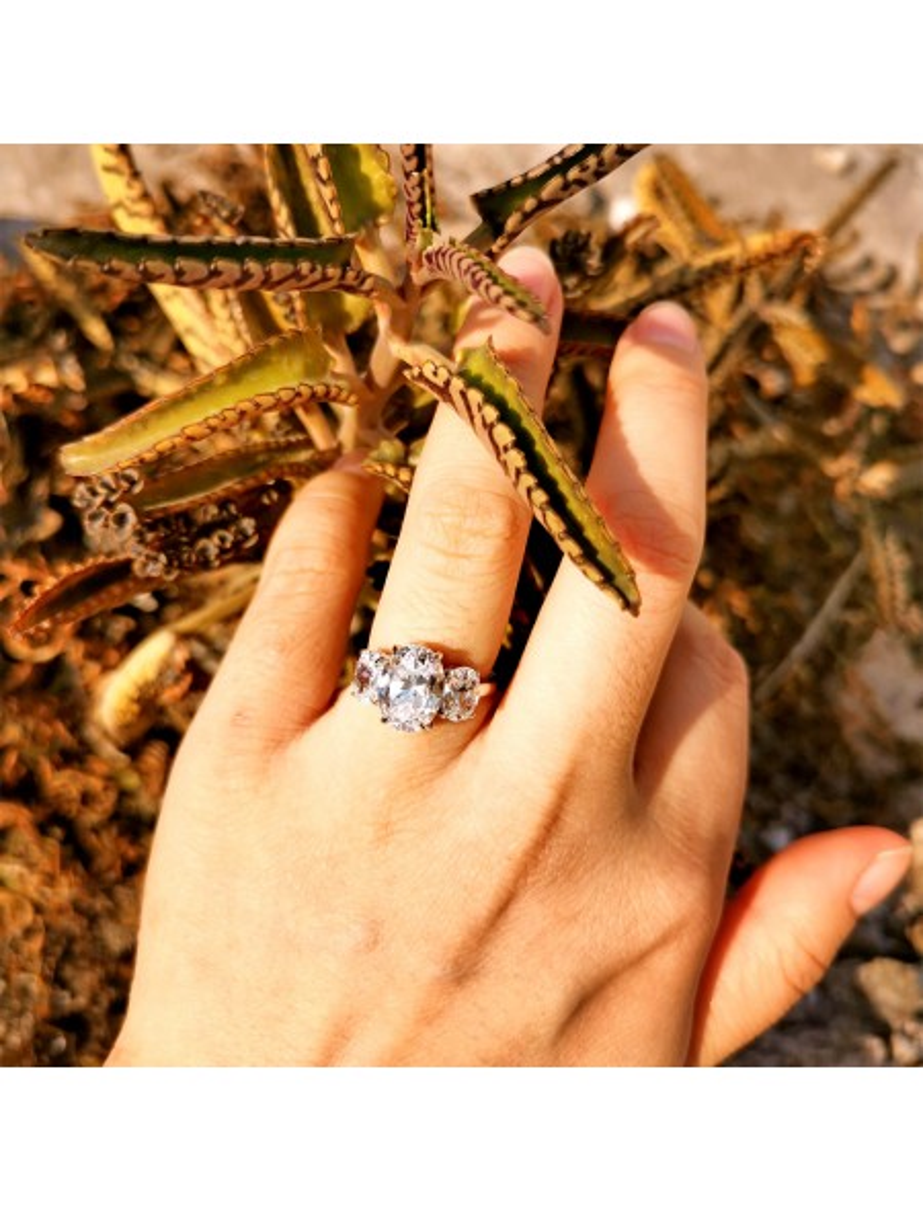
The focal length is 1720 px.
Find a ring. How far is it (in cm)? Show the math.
Position in the image: (417, 686)
Edge pixels: (355, 676), (489, 692)
Apparent size = sqrt((489 - 355)**2 + (692 - 676)**2) = 135 px
True size ~ 2.1 cm
Distance from the camera = focal length * true size / apparent size = 1720 * 2.1 / 135 = 26.8 cm
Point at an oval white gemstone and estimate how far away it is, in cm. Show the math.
Position in the image: (411, 688)
Edge pixels: (403, 731), (419, 645)
Apparent size = sqrt((419 - 403)**2 + (731 - 645)**2) = 87 px
True size ~ 1.3 cm
Distance from the camera = focal length * true size / apparent size = 1720 * 1.3 / 87 = 25.7 cm
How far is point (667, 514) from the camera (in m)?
0.274
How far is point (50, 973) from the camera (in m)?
0.336
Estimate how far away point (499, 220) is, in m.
0.253
